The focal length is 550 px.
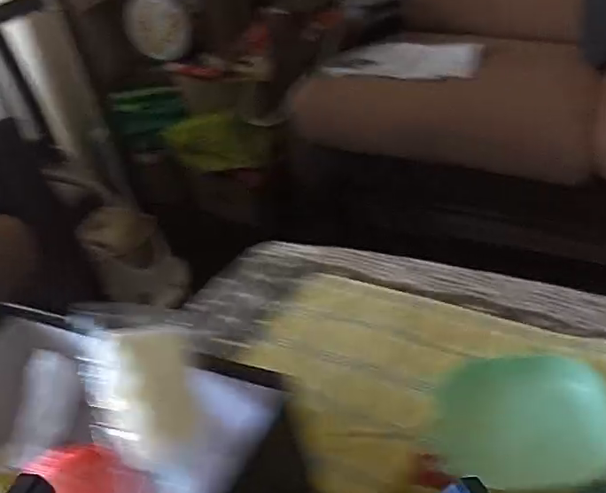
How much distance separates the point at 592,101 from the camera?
35.06 inches

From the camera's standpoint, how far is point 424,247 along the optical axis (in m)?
1.19

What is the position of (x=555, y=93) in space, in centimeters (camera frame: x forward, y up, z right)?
(91.7, 29.6, 46.9)

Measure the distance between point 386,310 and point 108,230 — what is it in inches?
35.35

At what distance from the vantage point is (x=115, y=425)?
0.27 meters

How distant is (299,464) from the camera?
1.017 ft

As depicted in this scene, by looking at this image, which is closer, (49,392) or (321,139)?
(49,392)

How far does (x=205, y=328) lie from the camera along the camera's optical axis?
52.1 centimetres

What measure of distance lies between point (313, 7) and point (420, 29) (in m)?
0.42

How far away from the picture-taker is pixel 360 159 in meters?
1.13

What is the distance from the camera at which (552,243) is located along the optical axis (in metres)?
0.96

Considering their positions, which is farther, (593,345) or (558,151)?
(558,151)

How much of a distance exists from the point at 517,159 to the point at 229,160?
728mm

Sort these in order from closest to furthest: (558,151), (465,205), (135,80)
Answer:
(558,151) < (465,205) < (135,80)

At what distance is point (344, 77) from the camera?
1103 millimetres

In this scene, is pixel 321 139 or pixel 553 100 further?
pixel 321 139

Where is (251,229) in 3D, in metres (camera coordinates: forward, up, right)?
(1.474, 0.047, -0.138)

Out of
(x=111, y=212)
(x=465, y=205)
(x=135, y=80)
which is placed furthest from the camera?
(x=135, y=80)

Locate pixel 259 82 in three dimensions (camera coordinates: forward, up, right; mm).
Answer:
(1248, 388, -95)

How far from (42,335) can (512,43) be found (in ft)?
4.00

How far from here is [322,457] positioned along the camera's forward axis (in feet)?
1.21

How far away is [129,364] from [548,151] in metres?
0.82

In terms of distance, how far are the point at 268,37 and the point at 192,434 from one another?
1.01 meters
